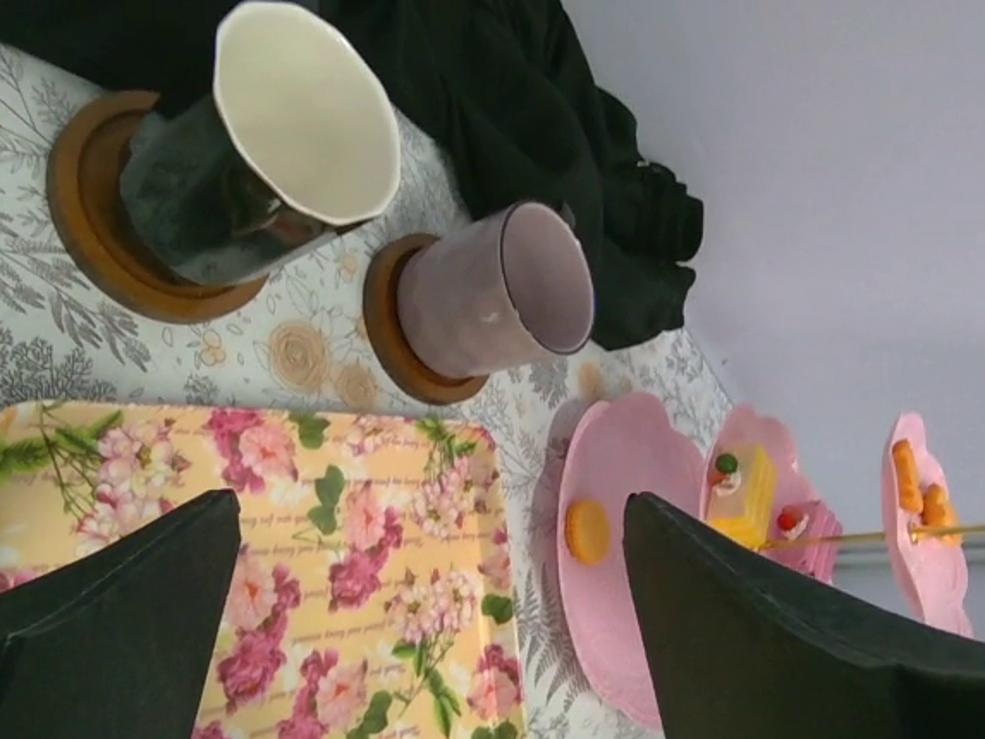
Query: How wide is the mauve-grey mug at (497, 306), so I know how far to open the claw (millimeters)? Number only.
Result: 82
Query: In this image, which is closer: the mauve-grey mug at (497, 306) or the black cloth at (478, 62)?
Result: mauve-grey mug
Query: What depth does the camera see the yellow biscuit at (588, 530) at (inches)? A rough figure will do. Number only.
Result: 22
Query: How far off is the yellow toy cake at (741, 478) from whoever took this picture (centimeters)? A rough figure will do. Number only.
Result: 49
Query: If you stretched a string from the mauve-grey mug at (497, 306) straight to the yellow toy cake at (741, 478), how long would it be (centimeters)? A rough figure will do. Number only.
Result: 22
